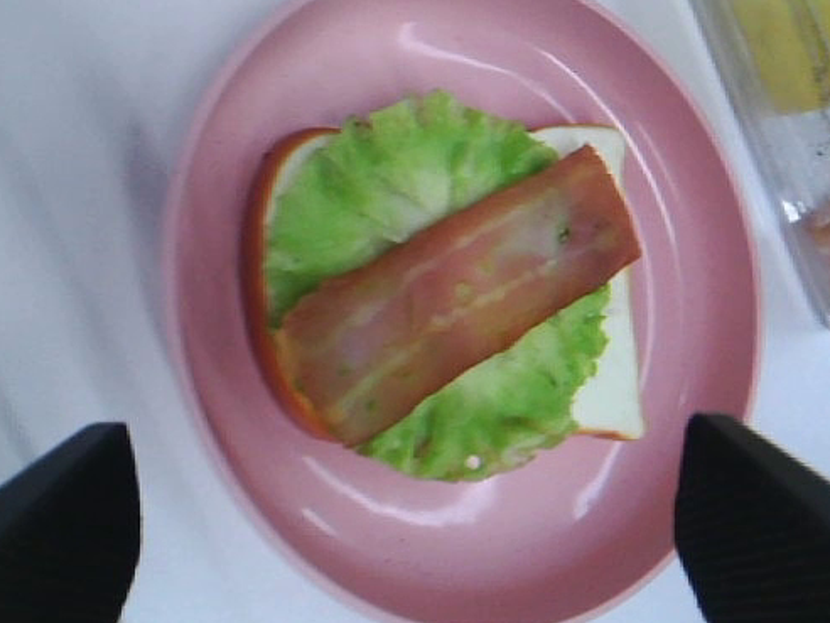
Euclidean distance, fingertips → the brown bacon strip @ <461, 294>? Give it in cm. A rough figure will do. Just the number. Answer: 13
gripper-frame offset to the green lettuce leaf @ <378, 186>? Give it in cm. A rough figure will do. Just the number. Count right and up and forward as positive. Answer: [-1, 0, 14]
